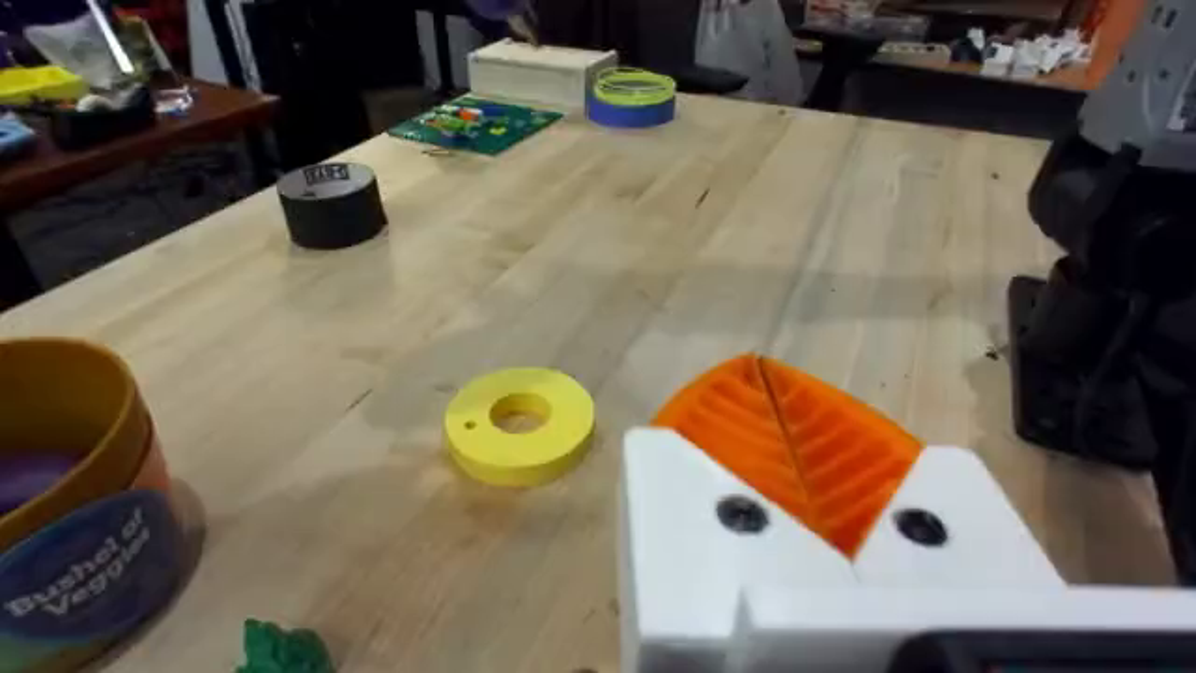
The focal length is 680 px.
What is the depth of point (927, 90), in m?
1.774
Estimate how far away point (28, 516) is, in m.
0.244
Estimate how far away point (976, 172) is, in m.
0.746
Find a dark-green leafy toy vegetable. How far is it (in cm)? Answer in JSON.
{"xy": [292, 645], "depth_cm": 28.0}
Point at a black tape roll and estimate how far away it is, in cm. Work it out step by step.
Location: (329, 195)
Edges: (287, 217), (377, 194)
Apparent size = sqrt((377 - 287)^2 + (217 - 194)^2) = 93 px
Actual size ≈ 8.0 cm
Depth = focal length * actual size / apparent size = 680 * 8.0 / 93 = 58.5 cm
